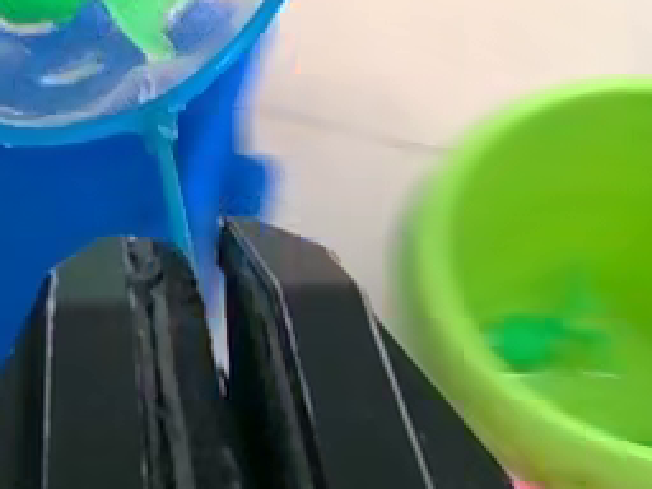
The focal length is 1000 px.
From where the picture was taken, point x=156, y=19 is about 7.4 in away.
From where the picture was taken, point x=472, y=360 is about 8.9 in away.
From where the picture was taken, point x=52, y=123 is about 6.9 in away.
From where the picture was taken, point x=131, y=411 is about 2.5 in away.
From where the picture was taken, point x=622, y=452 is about 8.6 in away.
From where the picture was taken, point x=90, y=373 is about 2.6 in away.
